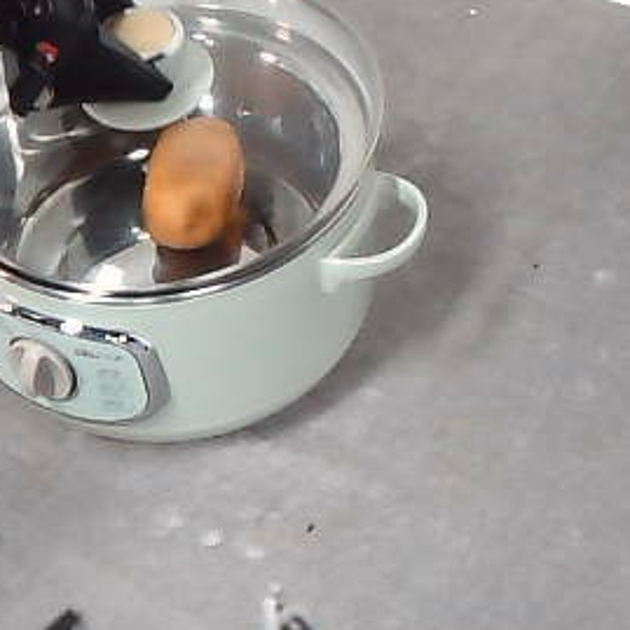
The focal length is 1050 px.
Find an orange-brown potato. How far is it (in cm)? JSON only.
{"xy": [195, 183], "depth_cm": 58.9}
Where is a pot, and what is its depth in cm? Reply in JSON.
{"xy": [218, 364], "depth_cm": 53.7}
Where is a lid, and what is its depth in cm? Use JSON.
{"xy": [289, 83], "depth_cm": 59.3}
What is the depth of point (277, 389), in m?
0.57
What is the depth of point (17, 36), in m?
0.49
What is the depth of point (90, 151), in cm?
64.8
